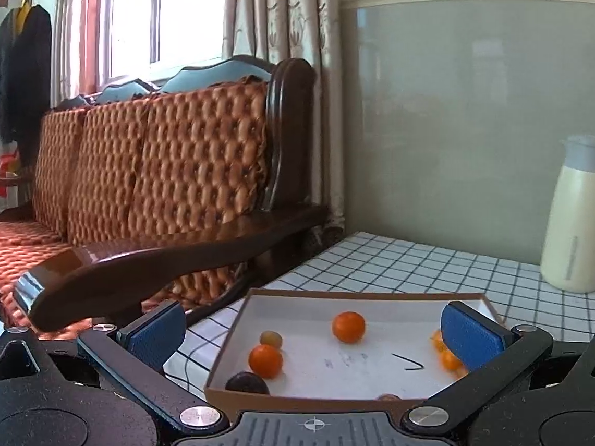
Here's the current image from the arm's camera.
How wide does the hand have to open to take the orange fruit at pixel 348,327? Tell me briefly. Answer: I'd put it at 1.7 inches.
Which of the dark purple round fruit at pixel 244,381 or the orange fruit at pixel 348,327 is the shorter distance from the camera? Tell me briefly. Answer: The dark purple round fruit is nearer.
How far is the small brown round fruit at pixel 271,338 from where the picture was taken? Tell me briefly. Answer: The depth is 18.0 inches.
